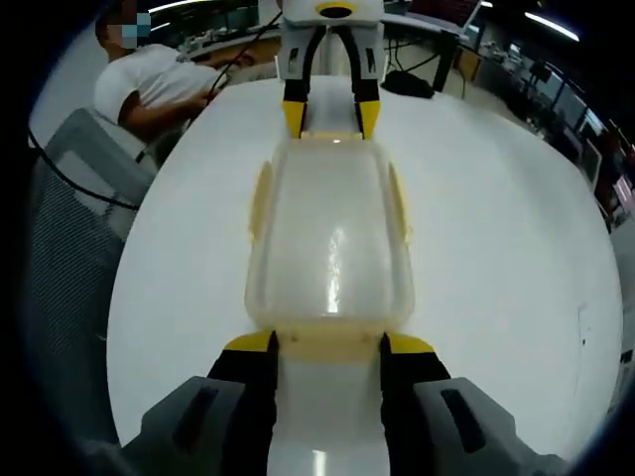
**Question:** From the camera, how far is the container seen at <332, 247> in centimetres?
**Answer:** 14.6 centimetres

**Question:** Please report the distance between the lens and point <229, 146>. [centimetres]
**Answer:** 20.7 centimetres

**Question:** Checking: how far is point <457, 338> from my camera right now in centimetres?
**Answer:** 11.7 centimetres

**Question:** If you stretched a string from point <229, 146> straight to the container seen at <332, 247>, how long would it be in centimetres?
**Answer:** 17.4 centimetres

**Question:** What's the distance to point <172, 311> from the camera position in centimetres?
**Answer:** 12.5 centimetres

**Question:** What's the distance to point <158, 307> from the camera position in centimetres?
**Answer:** 12.5 centimetres

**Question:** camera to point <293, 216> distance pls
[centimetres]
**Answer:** 15.9 centimetres

